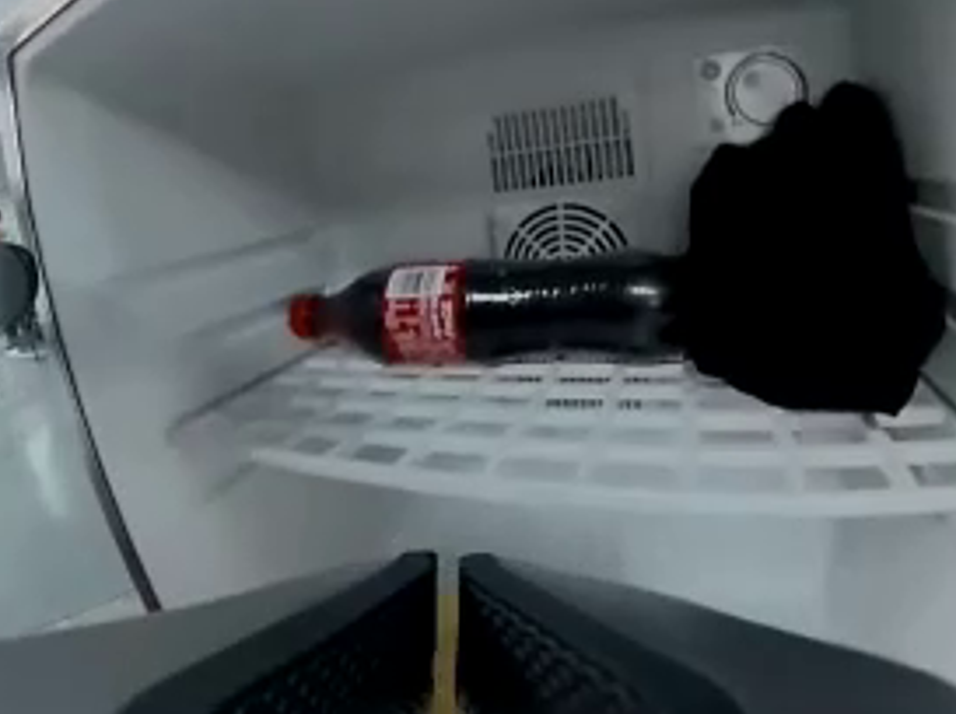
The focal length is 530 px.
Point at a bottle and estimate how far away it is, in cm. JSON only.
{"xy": [611, 306], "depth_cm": 25.5}
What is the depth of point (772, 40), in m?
0.247
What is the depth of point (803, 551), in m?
0.296
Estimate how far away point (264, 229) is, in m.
0.324
